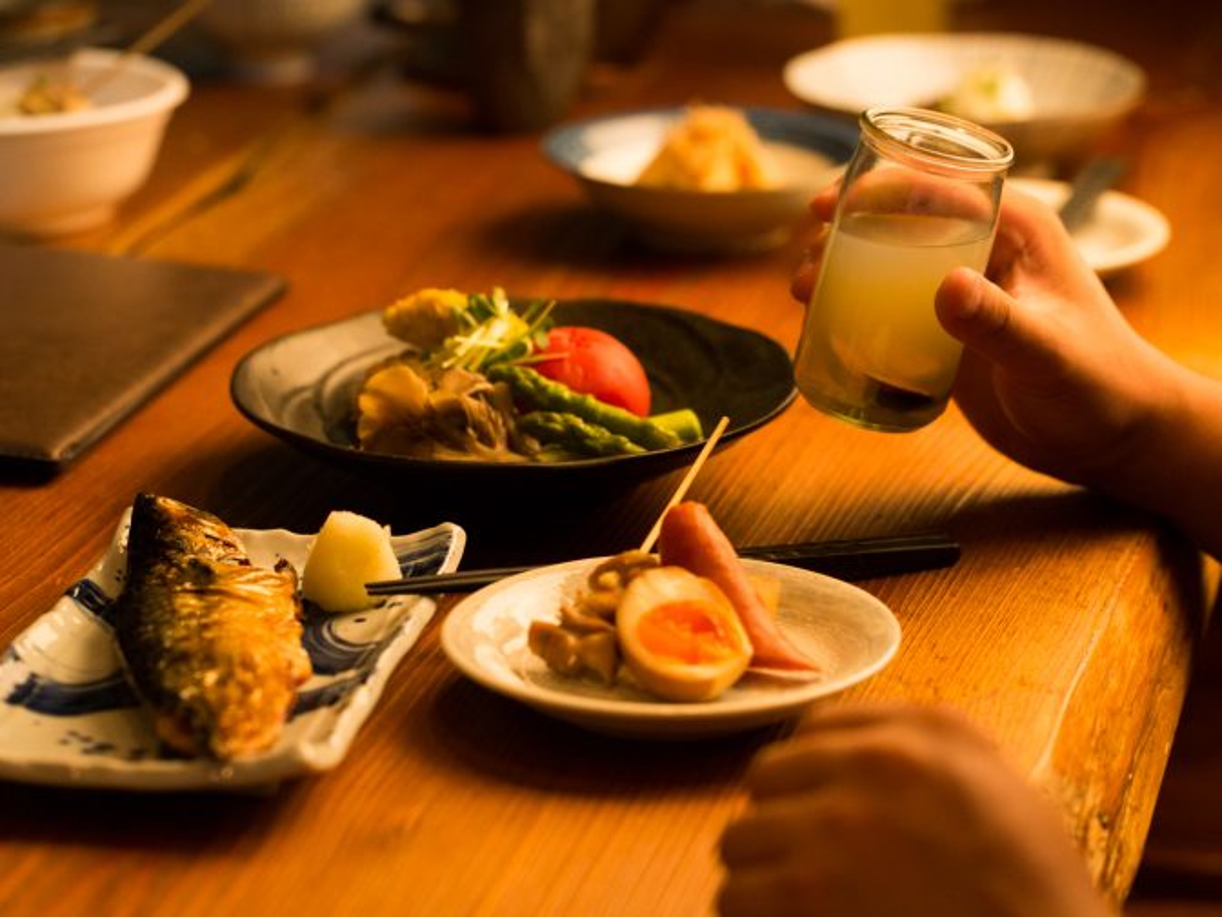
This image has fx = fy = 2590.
Question: What's the range from the camera to the white small plate near <639, 714>? No need to be exact.
Answer: approximately 0.75 meters

Question: Now determine: the clear drinking glass near <897, 266> or the white bowl near <951, 59>, which is farther from the camera?
Answer: the white bowl

Question: how far away is pixel <344, 419> from the camera in this shot
No need to be exact.
Answer: approximately 0.96 meters

Question: Give me the depth of the black chopsticks near <797, 555>. No need to be exact.
Answer: approximately 0.86 meters

Question: Say whether pixel <917, 88> sits closer to the lens than pixel <455, 210> does. Return a boolean.
Answer: false

Question: Quick one: depth of pixel <513, 632>? No need to be exact.
Answer: approximately 0.80 meters

Question: What distance separates the clear drinking glass near <897, 266> from the white small plate near <639, 714>? No need to be exact.
Answer: approximately 0.22 meters

